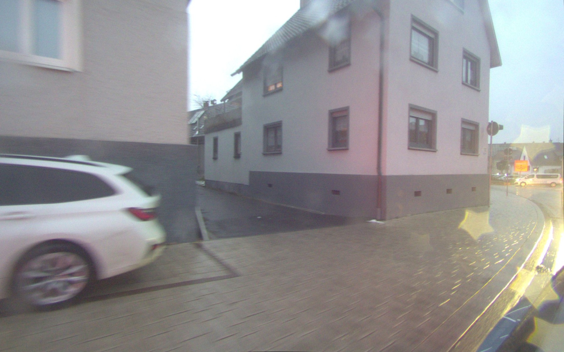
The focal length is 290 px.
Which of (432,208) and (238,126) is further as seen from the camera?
(238,126)

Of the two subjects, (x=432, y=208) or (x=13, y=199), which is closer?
(x=13, y=199)

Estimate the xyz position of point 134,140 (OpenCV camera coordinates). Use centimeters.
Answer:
(-253, -55, 513)

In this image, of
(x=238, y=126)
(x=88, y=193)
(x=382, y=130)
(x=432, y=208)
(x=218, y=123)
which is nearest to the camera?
(x=88, y=193)

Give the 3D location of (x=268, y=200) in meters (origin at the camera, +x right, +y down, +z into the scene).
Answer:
(-0.44, 1.27, 13.82)

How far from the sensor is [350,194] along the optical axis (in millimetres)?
9786

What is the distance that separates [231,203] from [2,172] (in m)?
9.33

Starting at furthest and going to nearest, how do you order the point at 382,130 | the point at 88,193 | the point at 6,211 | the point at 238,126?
the point at 238,126 → the point at 382,130 → the point at 88,193 → the point at 6,211

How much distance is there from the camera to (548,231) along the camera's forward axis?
25.6 feet

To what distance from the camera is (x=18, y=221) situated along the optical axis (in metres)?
2.67

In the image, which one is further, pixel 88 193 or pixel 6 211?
pixel 88 193

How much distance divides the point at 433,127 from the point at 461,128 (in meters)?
4.58

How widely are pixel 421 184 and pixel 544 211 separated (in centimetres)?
670

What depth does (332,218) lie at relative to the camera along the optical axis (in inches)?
339

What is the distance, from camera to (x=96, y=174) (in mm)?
3175

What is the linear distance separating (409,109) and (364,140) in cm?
171

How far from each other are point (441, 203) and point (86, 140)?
10967 mm

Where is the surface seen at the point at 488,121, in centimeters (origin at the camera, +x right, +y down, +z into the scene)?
(969, -229, 1341)

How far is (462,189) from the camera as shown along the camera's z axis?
38.4 ft

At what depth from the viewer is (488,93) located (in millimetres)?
13402

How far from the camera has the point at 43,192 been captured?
285cm

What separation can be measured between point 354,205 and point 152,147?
6655mm

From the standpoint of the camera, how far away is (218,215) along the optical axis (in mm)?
9352
